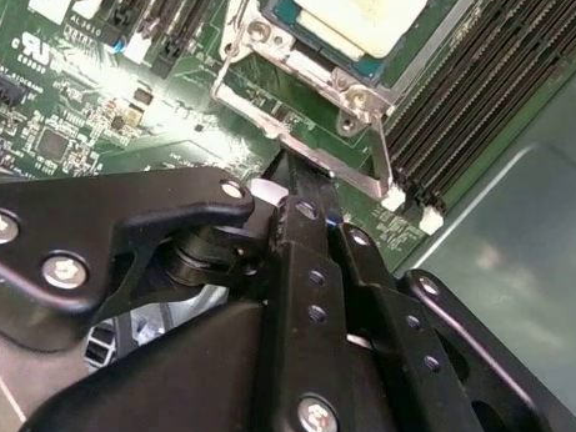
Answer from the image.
Is the separation between the spot at (557, 9) and the camera under 8.8 cm? (Y/N) Answer: N.
Work out how far the spot at (557, 9) is from the spot at (421, 280). Give it in centimetres. Answer: 13.1 cm.
How far into the scene is the spot at (572, 24), counting from the camera (centimetres)? Answer: 19.1 cm.
